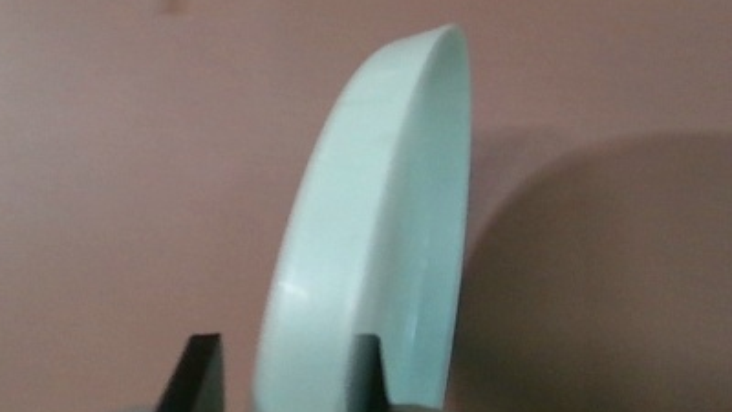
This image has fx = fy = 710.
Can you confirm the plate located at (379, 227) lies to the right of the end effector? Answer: Yep.
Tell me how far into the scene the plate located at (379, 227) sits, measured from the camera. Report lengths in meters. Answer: Depth: 0.155 m.
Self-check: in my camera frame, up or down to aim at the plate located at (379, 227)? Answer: The answer is up.
